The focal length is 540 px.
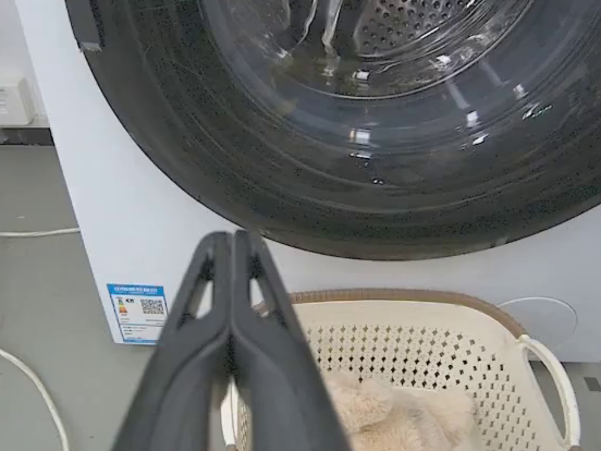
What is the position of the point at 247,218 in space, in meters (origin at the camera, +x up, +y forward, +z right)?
(0.006, 0.489, -0.049)

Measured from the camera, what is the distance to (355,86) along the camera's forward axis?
0.49 m

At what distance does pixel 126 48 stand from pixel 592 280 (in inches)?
20.21

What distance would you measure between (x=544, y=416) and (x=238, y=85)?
0.40m

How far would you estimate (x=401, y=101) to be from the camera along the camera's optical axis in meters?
0.49

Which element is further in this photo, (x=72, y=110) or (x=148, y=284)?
(x=148, y=284)

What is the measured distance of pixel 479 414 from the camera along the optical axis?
23.88 inches

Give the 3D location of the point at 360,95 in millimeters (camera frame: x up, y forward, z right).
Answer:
(119, 492, 54)

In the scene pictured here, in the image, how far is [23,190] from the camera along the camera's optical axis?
3.215 ft

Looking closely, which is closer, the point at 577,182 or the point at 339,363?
the point at 577,182

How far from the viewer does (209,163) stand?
45.9 centimetres

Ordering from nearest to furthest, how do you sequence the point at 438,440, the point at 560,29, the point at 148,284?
the point at 560,29 → the point at 438,440 → the point at 148,284

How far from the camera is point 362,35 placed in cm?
46.2

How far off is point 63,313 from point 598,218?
67.4cm

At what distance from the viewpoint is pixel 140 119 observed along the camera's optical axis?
1.410ft

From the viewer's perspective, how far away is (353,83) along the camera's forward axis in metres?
0.49

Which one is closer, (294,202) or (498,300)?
(294,202)

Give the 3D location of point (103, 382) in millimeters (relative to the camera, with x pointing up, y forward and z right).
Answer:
(-200, 658, -249)

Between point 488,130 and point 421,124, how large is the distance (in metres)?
0.06

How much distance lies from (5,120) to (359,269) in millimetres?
878

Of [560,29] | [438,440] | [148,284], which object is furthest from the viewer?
[148,284]

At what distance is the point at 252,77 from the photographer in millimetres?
463

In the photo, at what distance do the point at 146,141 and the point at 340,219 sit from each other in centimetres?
18.5
